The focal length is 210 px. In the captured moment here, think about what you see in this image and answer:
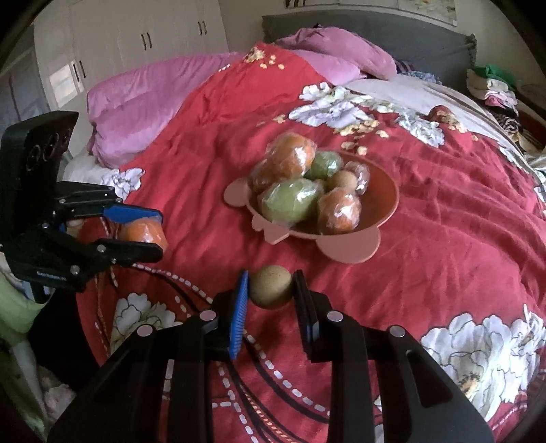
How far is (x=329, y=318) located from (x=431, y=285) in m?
0.095

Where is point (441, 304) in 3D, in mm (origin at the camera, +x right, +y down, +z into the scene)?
(117, 55, 100)

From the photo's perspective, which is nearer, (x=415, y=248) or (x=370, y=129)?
(x=415, y=248)

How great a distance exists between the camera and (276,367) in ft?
0.357

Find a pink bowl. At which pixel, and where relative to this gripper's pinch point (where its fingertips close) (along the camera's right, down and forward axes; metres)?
(382, 218), offset (0.084, -0.041, 0.014)

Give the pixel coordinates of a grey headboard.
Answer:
(427, 37)

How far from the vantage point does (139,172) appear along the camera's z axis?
29.2cm

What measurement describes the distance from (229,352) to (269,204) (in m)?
0.121

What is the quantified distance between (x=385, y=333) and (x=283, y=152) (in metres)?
0.151

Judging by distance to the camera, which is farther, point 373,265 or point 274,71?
point 274,71

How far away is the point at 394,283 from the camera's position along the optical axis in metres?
0.121

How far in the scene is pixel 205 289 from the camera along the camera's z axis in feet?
0.514

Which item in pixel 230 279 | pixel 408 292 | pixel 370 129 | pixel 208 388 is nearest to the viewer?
pixel 208 388

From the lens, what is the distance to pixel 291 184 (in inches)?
6.69

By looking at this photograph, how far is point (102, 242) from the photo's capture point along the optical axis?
0.113 metres

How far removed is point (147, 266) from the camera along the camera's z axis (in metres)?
0.179

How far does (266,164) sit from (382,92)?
2.104ft

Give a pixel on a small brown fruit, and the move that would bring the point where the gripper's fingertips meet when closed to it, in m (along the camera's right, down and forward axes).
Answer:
(272, 287), offset (0.000, -0.004, -0.023)

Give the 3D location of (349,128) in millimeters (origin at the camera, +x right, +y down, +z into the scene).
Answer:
(120, -146, 277)

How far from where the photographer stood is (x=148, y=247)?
0.448 feet
